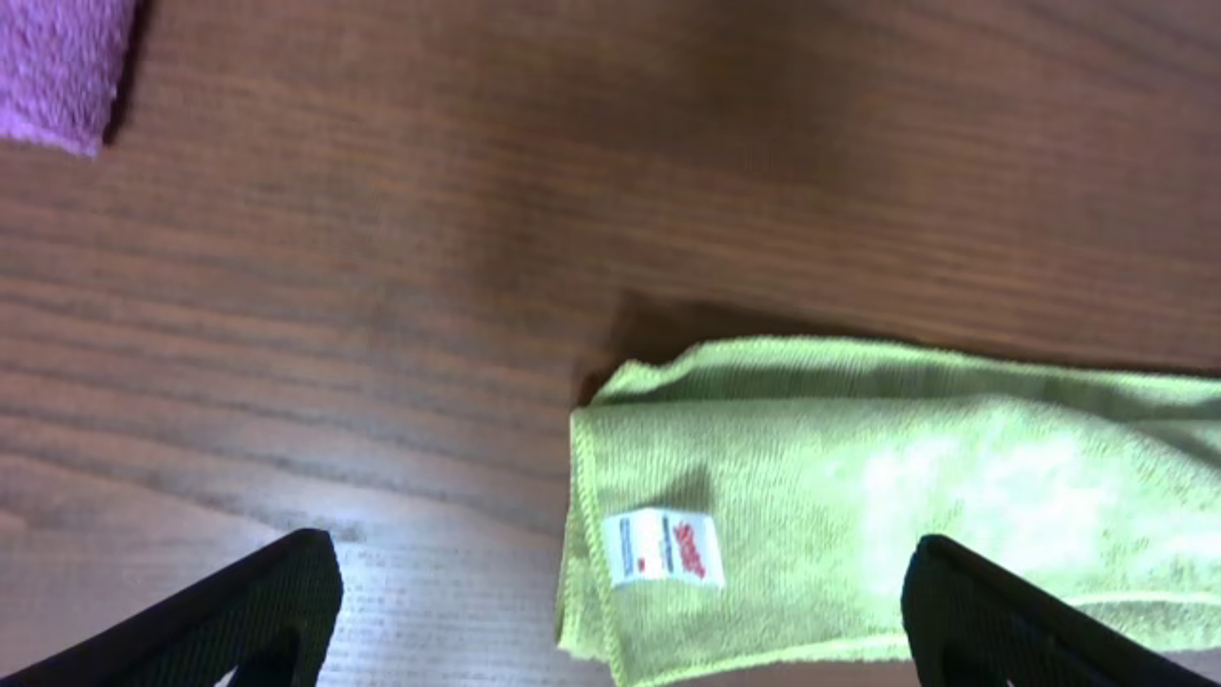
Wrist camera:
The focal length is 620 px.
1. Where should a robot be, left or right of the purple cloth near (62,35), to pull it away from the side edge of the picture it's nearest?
Right
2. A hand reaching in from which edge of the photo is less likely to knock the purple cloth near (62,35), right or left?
Right
